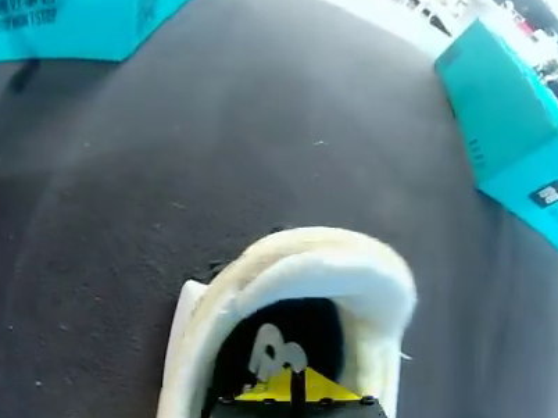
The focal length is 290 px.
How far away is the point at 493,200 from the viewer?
315 millimetres

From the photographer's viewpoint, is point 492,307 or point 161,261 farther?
point 492,307

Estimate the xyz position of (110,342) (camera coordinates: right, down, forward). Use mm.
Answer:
(-98, 70, 133)

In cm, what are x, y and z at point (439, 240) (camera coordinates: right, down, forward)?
(14.9, 2.5, 24.3)

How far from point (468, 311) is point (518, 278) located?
0.138m

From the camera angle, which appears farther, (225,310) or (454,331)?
(454,331)

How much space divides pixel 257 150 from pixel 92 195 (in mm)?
123

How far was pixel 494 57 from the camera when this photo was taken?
29.5 cm

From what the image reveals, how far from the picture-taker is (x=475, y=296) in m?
0.232

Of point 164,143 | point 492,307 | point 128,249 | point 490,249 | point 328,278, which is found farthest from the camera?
point 490,249

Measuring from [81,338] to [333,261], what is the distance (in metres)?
0.151

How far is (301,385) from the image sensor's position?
0.289 ft

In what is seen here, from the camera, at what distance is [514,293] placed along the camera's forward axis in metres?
0.259

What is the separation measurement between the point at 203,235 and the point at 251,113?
0.114 meters

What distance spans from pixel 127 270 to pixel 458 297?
0.884 feet

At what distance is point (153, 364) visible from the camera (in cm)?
13.6

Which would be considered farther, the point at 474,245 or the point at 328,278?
the point at 474,245

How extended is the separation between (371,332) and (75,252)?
6.68 inches

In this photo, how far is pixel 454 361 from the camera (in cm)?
19.3

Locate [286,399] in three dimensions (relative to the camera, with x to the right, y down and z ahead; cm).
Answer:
(0.2, 5.8, 7.6)

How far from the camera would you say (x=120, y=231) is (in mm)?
163

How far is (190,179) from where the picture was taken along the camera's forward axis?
0.192m

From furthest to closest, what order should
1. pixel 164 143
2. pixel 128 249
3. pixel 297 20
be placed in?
pixel 297 20 → pixel 164 143 → pixel 128 249
